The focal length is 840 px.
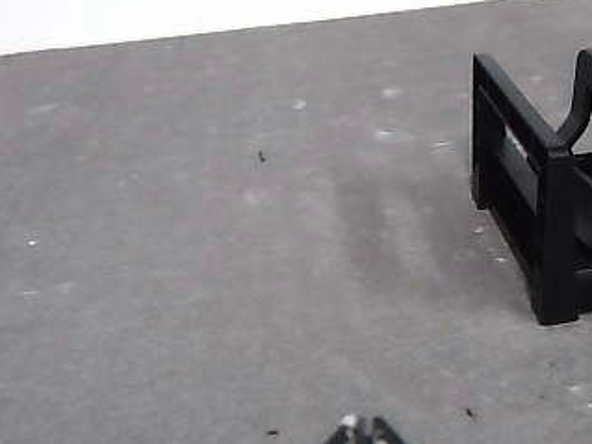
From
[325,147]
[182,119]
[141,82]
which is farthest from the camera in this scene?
[141,82]

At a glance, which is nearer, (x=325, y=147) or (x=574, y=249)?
(x=574, y=249)

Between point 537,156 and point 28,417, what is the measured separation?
8.54 inches

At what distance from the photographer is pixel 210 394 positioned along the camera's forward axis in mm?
324

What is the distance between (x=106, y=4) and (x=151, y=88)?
0.477ft

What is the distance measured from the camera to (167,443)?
30.4cm

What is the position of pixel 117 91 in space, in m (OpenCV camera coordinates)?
(-0.131, -0.095, 0.645)

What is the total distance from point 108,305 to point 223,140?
0.182m

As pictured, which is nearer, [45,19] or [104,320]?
[104,320]

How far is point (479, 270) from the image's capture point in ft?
1.241

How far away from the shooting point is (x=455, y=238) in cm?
40.6

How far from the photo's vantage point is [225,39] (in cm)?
73.3

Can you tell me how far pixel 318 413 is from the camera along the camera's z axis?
30.8cm

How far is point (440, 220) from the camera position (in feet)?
1.385

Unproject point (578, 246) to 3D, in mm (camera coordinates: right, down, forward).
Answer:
(120, 10, 351)

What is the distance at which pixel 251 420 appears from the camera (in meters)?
0.308

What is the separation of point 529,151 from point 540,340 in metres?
0.075

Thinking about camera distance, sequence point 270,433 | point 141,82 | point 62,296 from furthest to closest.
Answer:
point 141,82, point 62,296, point 270,433

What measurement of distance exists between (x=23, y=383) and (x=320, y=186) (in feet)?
0.639

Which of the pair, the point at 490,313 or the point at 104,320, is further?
the point at 104,320

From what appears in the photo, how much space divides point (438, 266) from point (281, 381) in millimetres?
102

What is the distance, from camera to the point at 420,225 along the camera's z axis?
0.421 meters

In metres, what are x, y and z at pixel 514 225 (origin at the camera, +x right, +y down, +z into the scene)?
(0.102, 0.002, 0.385)
